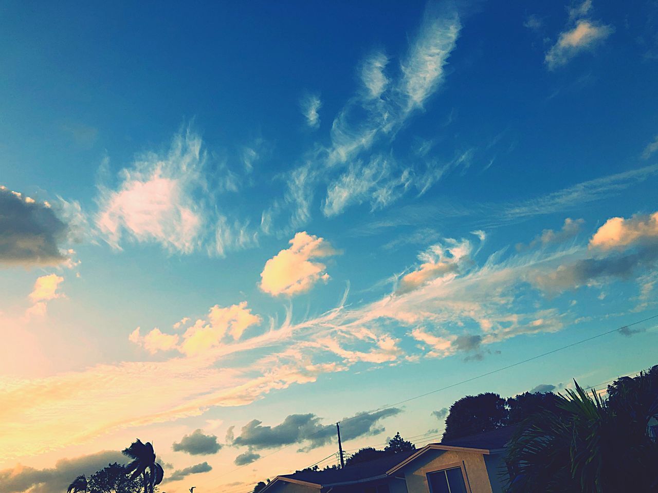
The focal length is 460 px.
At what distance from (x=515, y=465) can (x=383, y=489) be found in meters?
28.5

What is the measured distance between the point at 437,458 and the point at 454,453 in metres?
1.65

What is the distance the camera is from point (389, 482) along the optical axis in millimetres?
34594

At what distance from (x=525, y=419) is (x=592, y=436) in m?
1.99

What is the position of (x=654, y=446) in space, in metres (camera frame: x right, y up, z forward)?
(6.28, -3.86, 8.81)

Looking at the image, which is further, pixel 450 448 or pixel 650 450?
pixel 450 448

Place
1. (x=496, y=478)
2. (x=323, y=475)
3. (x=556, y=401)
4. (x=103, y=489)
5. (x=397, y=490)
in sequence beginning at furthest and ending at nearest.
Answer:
(x=103, y=489)
(x=323, y=475)
(x=397, y=490)
(x=496, y=478)
(x=556, y=401)

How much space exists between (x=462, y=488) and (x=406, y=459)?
436cm

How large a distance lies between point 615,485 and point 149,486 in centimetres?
5423

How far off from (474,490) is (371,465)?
12.8m

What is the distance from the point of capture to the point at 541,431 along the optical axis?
986cm

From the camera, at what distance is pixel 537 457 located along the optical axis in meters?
9.76

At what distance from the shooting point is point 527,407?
77.4m

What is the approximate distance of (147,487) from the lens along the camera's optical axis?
50.7 metres

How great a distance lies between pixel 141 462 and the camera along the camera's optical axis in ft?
156

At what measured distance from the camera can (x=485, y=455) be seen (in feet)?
94.0

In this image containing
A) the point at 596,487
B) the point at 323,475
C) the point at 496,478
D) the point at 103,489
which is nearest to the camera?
the point at 596,487

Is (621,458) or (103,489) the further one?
(103,489)

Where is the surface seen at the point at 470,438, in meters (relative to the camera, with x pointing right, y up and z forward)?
(11.05, -14.98, 35.59)

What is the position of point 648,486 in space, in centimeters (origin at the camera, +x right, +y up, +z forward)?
(592, -445, 846)

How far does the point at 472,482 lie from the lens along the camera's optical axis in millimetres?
28969

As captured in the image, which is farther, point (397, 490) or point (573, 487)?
point (397, 490)

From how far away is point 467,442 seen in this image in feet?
102
